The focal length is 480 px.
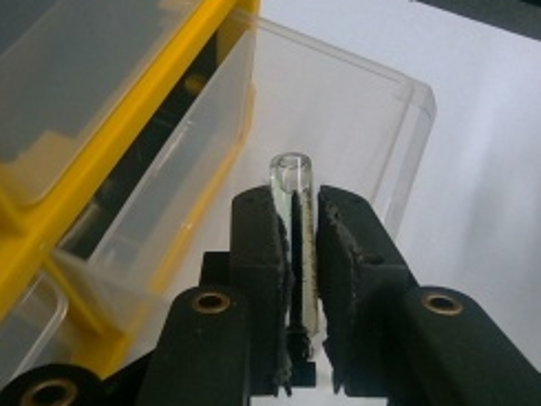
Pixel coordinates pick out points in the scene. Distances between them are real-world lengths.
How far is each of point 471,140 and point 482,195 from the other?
40 millimetres

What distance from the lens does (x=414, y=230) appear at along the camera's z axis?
27.0 cm

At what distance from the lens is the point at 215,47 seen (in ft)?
0.66

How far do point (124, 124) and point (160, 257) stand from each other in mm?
85

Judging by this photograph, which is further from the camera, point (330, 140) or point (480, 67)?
point (480, 67)

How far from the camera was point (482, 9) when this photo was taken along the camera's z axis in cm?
99.7

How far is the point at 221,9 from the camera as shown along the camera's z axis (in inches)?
6.81

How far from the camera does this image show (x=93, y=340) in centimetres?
19.6

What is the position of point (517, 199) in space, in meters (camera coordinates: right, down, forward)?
(0.146, -0.002, 0.288)

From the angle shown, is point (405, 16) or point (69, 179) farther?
point (405, 16)

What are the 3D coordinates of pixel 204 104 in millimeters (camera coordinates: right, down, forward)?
(-25, -37, 181)

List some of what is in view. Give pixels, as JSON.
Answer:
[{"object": "thin clear glass tube", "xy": [292, 230]}]

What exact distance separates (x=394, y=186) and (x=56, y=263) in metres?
0.20

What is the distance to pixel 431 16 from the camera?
357 mm

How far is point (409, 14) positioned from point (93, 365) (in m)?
0.32

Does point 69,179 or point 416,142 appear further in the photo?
point 416,142

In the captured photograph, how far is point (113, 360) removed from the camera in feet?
0.65

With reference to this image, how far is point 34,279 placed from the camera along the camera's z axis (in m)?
0.13
